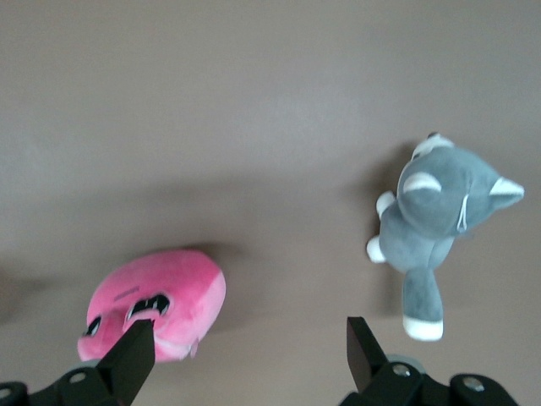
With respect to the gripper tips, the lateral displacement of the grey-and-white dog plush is 21.6 cm right.
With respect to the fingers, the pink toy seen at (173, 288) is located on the left.
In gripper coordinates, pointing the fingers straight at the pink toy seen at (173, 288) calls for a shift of 10.7 cm left and 6.8 cm down.
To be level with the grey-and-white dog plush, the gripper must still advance 21.3 cm.
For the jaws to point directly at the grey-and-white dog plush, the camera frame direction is up.
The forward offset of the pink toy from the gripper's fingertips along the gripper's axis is 22.6 cm.
